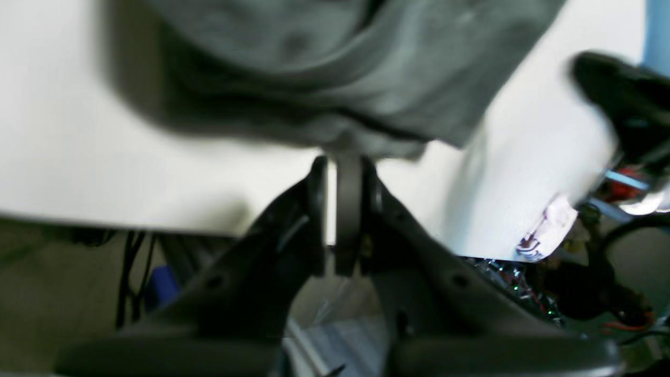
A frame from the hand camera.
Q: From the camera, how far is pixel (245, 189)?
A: 16.1 cm
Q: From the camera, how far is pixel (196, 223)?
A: 15.3 cm
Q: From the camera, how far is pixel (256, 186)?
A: 16.6 cm
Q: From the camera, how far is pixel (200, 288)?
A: 6.1 cm
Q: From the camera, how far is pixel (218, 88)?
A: 11.4 cm
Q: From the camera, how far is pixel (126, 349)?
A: 3.9 cm
